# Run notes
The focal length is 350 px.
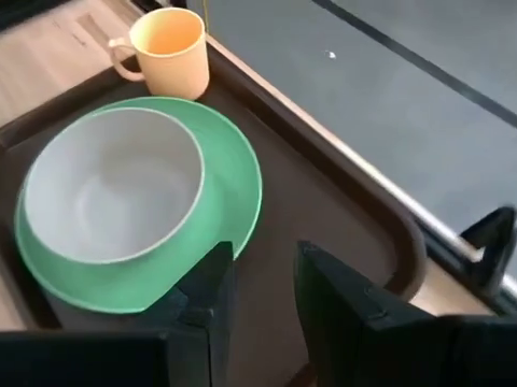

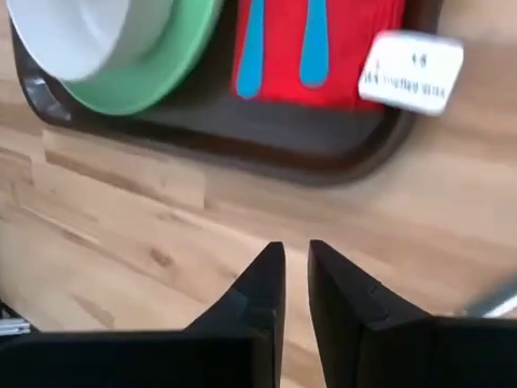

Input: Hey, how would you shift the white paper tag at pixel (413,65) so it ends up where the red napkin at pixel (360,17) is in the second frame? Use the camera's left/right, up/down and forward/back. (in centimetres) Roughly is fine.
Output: Left: 2 cm, up: 4 cm, forward: 2 cm
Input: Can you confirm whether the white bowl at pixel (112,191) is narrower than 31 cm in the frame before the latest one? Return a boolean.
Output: True
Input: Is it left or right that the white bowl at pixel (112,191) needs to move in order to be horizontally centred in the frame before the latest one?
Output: Right
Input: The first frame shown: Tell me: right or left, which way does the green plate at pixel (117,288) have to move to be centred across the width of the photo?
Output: Right
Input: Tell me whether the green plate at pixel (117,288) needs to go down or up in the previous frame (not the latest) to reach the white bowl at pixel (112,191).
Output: Up
